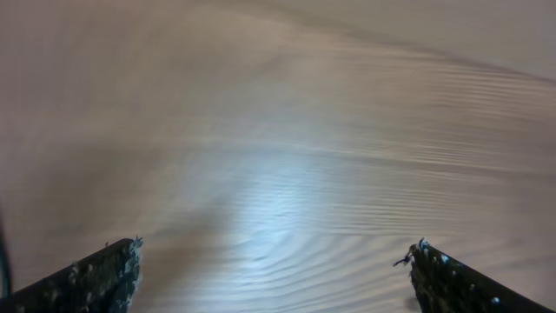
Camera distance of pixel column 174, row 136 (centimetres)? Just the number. 28.5
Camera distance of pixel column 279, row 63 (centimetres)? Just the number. 33.8
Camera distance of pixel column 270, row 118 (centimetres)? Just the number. 31.9
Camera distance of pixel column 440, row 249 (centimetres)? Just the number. 34.4
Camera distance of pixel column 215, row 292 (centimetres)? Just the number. 26.5
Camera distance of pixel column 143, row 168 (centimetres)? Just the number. 27.1
